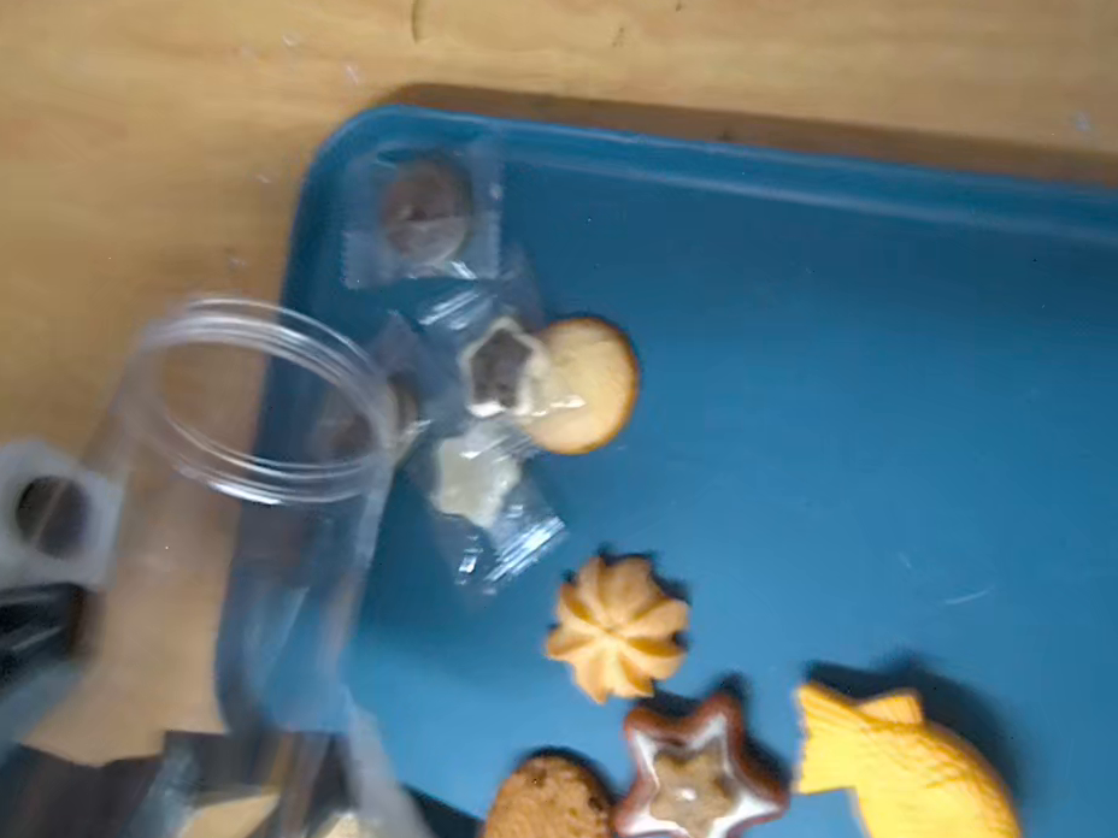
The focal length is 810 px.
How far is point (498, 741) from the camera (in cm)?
26.7
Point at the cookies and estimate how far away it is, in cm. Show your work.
Pixel: (701, 785)
Edge pixels: (612, 828), (762, 752)
Size in pixels = √((762 - 612)² + (828 - 752)²) = 168 px
Actual size ≈ 5.0 cm
Depth = focal length × actual size / size in pixels = 810 × 5.0 / 168 = 24.1 cm
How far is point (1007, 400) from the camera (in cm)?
21.4
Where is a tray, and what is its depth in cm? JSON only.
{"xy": [1022, 340], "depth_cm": 21.3}
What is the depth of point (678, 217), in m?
0.245
